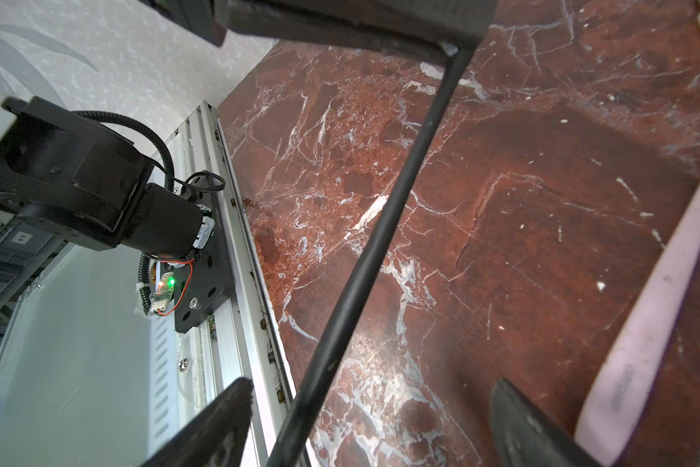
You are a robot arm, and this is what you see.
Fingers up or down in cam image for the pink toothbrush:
down
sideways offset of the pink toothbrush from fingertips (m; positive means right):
+0.098
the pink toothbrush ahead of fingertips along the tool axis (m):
0.006
